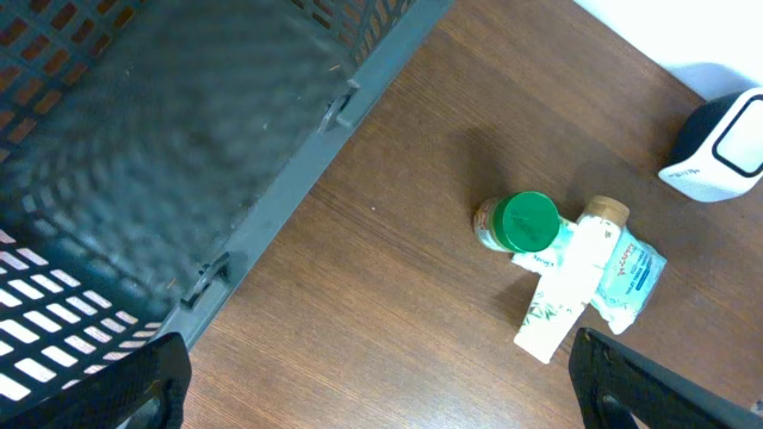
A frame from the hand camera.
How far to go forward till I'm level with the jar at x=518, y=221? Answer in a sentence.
To be level with the jar at x=518, y=221, the gripper must still advance 29.1cm.
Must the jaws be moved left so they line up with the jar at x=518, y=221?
No
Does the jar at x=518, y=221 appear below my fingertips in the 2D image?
No.
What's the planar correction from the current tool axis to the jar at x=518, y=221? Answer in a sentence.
It's 14.1cm to the right and 11.2cm down in the gripper's frame.
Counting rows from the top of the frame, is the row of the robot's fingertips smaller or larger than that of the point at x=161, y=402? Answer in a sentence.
The row number is smaller for the robot's fingertips.
